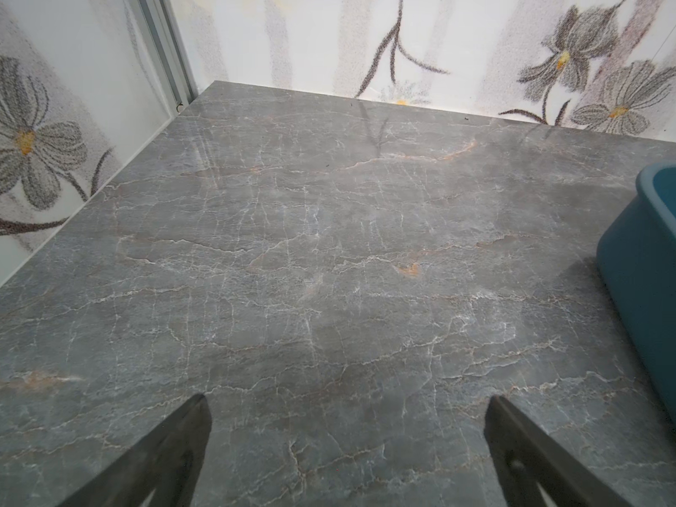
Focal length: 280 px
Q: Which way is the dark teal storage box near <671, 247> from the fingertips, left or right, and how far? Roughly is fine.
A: 0.20 m right or so.
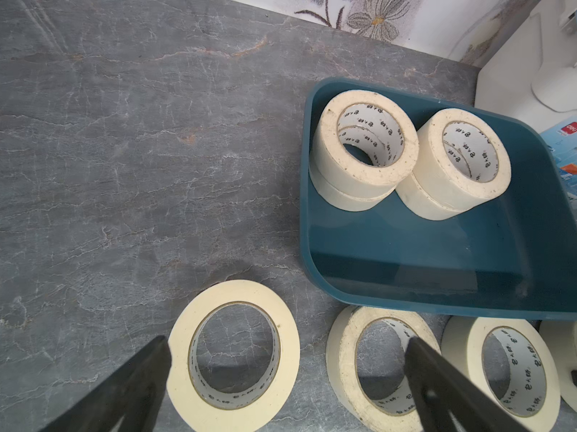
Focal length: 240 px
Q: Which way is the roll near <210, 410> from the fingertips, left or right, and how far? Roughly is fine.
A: 0.06 m left or so.
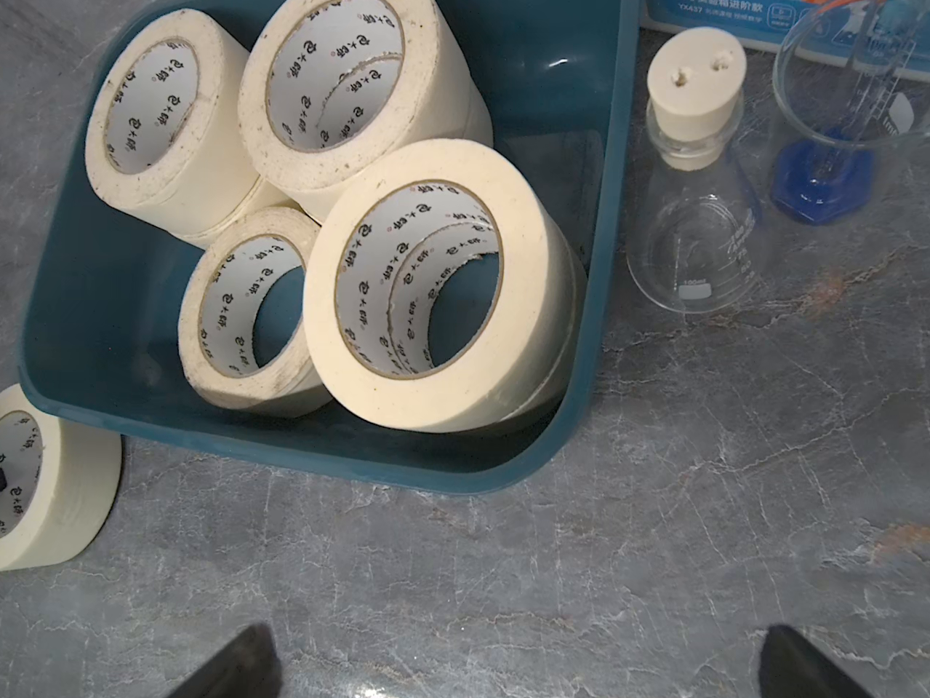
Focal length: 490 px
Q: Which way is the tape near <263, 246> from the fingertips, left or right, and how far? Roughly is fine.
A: 0.16 m left or so.
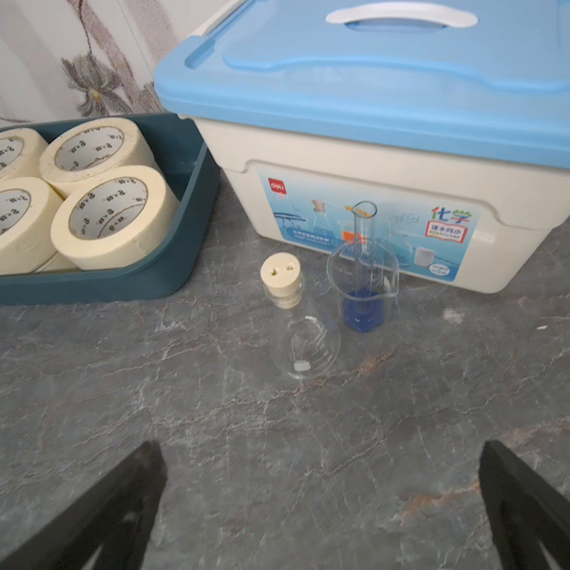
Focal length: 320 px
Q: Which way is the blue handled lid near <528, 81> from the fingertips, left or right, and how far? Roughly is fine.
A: 0.12 m right or so.
